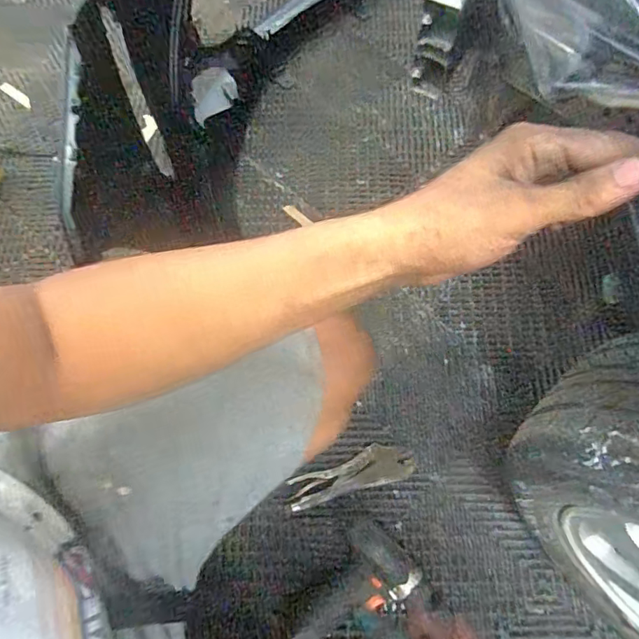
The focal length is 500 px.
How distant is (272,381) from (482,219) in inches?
11.08

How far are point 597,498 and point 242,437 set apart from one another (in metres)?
0.324

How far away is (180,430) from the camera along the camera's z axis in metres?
0.464

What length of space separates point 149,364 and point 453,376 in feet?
2.061

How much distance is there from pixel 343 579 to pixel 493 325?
47.4 centimetres

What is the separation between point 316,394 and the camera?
0.488m

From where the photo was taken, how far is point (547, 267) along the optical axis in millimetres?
864

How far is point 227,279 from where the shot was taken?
0.307m

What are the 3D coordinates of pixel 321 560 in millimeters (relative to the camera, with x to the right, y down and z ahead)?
(4, 351, 741)

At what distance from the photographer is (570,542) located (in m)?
0.609

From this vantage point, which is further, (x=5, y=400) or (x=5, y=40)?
(x=5, y=40)

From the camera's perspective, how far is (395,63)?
43.39 inches

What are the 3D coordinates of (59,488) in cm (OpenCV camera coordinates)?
(-22.1, 14.4, 44.2)

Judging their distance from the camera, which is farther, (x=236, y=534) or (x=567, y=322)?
(x=567, y=322)

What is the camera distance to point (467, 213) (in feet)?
0.824

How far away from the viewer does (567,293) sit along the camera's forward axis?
0.853 m

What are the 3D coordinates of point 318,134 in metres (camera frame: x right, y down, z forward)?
(-0.003, -0.391, 1.050)

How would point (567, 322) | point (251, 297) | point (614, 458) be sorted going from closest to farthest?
point (251, 297), point (614, 458), point (567, 322)

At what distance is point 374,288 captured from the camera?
11.99 inches

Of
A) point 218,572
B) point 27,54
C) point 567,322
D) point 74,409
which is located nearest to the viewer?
point 74,409

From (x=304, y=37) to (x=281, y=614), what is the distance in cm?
108.9

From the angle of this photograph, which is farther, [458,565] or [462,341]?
[462,341]

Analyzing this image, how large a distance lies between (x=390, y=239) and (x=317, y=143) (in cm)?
84.1
